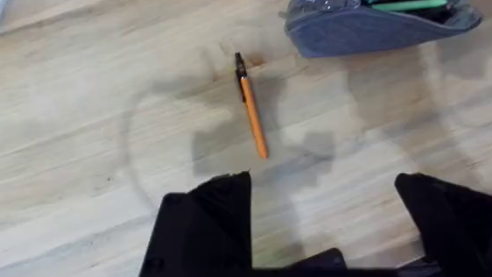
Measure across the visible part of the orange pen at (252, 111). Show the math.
Actual size: about 14.3 cm
Opposite edges: (236, 54), (265, 157)
Apparent size = sqrt((265 - 236)^2 + (157 - 54)^2) = 107 px
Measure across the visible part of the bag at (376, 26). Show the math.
Actual size: about 22.2 cm
Opposite edges: (284, 26), (476, 26)
Apparent size = 476 - 284 = 192 px
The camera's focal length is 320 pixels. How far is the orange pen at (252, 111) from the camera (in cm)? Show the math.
Depth = focal length * actual size / apparent size = 320 * 14.3 / 107 = 42.8 cm
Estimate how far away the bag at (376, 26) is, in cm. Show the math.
Depth = focal length * actual size / apparent size = 320 * 22.2 / 192 = 37.0 cm
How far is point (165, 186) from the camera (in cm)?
43.7
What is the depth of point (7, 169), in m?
0.410
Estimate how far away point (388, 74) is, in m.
0.452
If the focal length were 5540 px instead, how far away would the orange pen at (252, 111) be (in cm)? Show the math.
Depth = focal length * actual size / apparent size = 5540 * 14.3 / 107 = 740.4 cm
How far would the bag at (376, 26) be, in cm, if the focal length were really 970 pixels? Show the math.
Depth = focal length * actual size / apparent size = 970 * 22.2 / 192 = 112.2 cm
